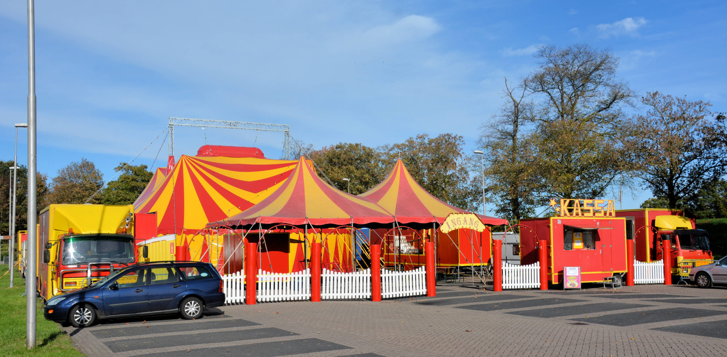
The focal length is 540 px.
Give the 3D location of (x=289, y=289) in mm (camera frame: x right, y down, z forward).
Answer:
(-2322, 3464, 16844)

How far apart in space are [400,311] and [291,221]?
5438 mm

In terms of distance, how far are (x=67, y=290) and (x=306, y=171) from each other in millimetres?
9797

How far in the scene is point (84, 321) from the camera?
1194 cm

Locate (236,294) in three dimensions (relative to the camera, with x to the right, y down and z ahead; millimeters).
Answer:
(-3752, 3426, 15992)

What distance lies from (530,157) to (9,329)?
2679 cm

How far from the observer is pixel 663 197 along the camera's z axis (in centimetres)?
3003

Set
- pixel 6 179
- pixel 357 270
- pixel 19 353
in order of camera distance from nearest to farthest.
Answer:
1. pixel 19 353
2. pixel 357 270
3. pixel 6 179

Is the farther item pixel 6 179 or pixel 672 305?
pixel 6 179

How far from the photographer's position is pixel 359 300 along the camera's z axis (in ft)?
57.4

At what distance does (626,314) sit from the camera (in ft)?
42.9

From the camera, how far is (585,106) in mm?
34938

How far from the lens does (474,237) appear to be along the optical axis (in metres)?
27.0

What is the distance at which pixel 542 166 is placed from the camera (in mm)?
30281

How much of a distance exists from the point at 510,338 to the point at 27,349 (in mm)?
8361

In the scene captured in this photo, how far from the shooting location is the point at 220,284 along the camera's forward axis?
531 inches

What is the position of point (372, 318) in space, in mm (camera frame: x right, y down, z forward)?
(209, 3371, 12984)

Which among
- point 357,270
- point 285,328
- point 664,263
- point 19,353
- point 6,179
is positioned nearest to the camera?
point 19,353

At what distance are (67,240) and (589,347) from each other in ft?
45.3

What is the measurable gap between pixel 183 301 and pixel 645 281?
1853 cm

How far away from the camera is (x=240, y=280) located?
635 inches

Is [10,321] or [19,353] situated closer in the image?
[19,353]

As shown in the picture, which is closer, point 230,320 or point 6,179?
point 230,320
